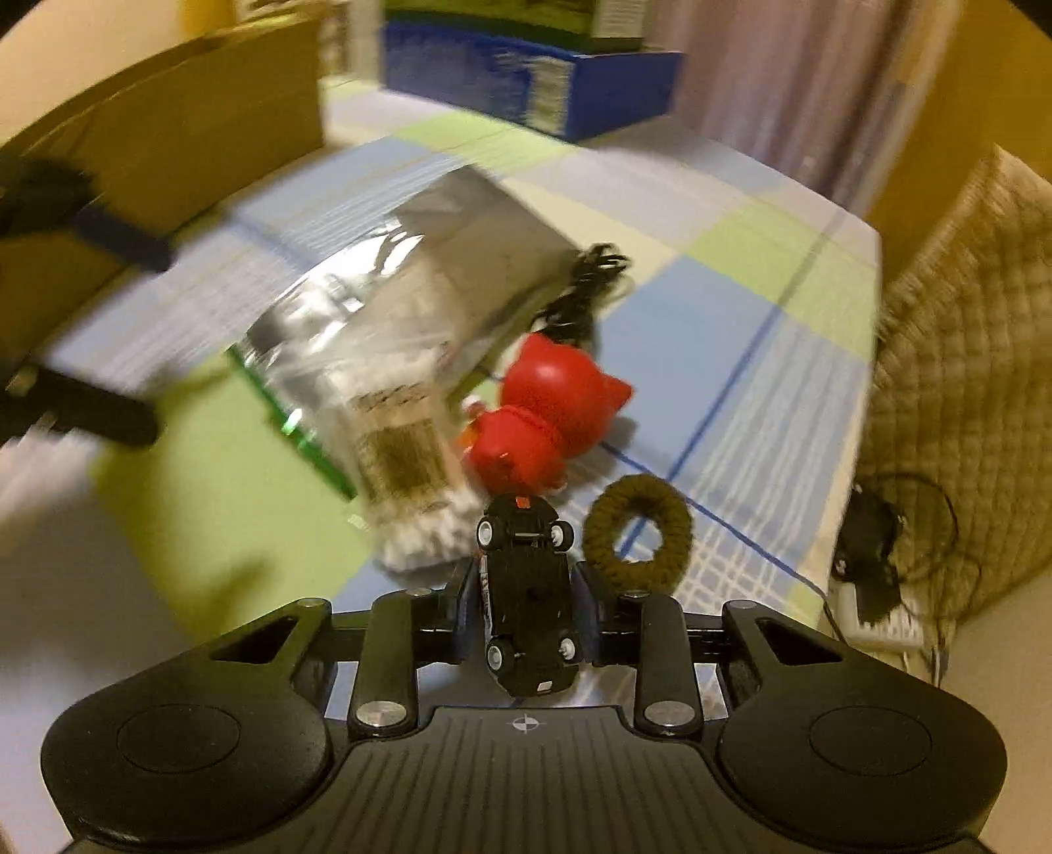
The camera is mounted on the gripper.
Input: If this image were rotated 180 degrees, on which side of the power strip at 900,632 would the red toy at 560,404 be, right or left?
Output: right
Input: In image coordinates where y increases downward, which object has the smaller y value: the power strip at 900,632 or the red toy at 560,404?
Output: the red toy
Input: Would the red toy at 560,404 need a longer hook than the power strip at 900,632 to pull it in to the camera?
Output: no
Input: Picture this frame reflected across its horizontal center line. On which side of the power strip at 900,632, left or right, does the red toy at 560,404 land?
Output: left
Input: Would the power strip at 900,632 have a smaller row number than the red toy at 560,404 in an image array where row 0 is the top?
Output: no
